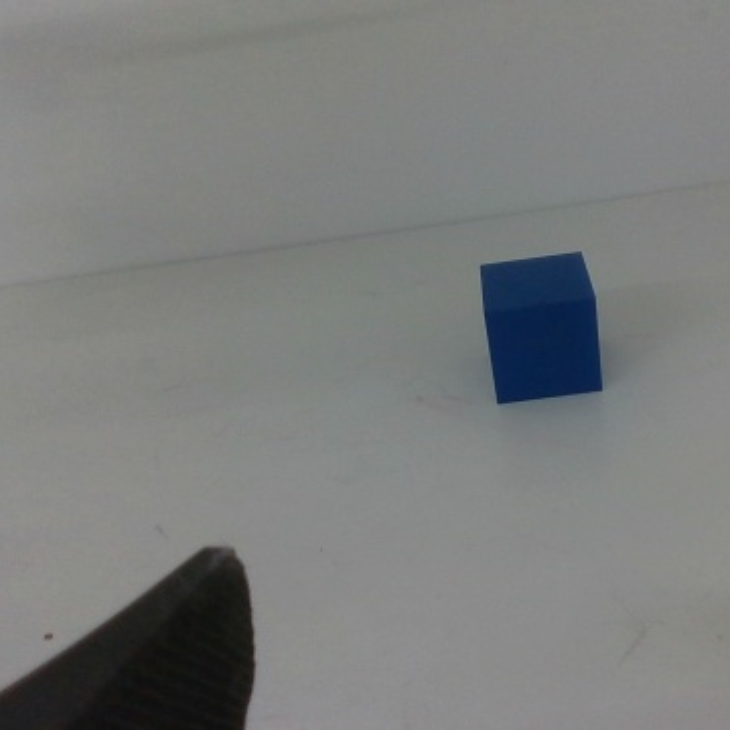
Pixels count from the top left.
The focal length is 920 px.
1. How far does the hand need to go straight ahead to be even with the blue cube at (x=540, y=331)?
11.6 inches
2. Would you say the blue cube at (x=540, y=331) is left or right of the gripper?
right
